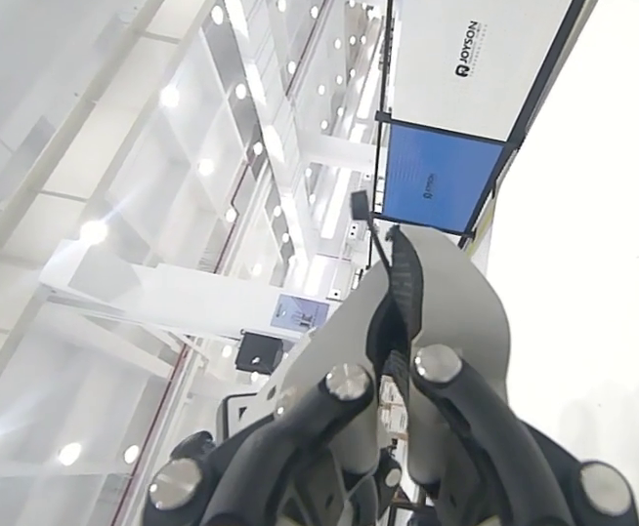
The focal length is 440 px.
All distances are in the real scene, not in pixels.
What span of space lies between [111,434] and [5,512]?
0.958 m

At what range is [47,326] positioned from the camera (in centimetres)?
389.8

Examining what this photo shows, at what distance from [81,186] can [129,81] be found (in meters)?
0.934

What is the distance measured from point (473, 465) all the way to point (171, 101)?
464.6 cm

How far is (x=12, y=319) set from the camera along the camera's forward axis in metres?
3.308

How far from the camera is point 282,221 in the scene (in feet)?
19.568

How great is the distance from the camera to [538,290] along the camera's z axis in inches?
14.64

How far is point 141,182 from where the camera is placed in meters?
4.280

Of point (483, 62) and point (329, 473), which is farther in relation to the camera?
point (483, 62)

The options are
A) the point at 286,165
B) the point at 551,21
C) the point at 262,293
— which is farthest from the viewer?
the point at 286,165

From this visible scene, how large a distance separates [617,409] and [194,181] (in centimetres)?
495.7

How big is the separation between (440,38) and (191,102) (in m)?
3.098

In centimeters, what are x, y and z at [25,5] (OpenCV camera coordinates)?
(-192.0, -177.9, 353.5)

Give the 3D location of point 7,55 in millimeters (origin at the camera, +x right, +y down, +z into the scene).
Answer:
(-2019, -1418, 3524)

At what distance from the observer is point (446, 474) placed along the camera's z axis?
85 mm

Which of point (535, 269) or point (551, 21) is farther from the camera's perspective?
point (551, 21)

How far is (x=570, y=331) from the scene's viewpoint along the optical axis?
0.292 metres

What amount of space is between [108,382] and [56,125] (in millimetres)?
2317

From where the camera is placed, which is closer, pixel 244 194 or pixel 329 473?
pixel 329 473

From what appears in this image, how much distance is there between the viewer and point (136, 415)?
5094 mm

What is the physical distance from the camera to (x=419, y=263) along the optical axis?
109mm

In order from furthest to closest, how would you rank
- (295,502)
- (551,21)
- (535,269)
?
1. (551,21)
2. (535,269)
3. (295,502)

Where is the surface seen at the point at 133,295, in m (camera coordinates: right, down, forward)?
(-1.327, 0.243, 3.709)
